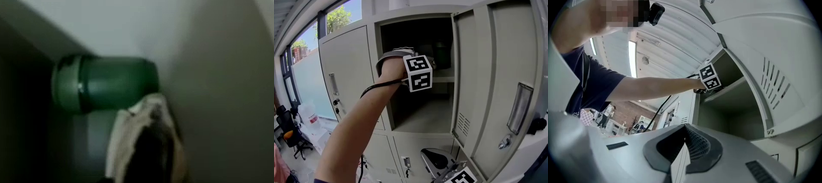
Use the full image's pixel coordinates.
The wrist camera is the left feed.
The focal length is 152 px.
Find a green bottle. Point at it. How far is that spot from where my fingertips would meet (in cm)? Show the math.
Where the fingertips would meet: pixel (125, 173), depth ≈ 11.0 cm
Green bottle: pixel (103, 82), depth ≈ 19.1 cm
Forward = object depth − fingertip depth = 19.1 − 11.0 = 8.1 cm
Right of the fingertips ≈ -2.4 cm
Down from the fingertips ≈ -8.0 cm
Straight-line distance = √(forward² + right² + down²) = √(8.1² + (-2.4)² + (-8.0)²) = 11.6 cm
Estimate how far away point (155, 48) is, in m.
0.201
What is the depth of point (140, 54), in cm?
22.2
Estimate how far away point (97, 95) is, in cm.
19.3
